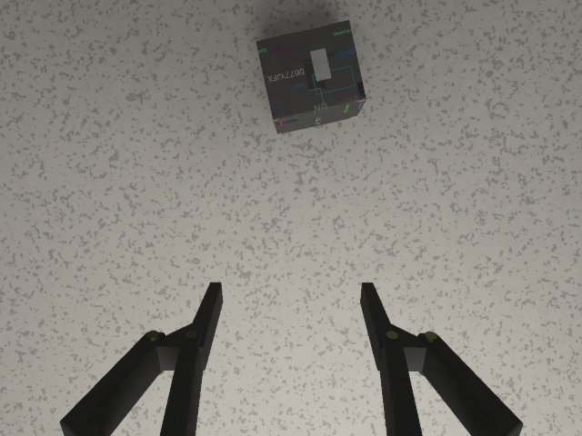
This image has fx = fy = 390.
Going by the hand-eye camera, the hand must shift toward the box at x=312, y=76 up.
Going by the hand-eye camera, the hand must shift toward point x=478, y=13 up.
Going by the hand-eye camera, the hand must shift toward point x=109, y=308 down.
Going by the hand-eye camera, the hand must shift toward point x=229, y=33 up.
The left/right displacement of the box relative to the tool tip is 1.5 cm to the right.
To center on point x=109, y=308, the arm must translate left.
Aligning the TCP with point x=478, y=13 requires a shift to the right.
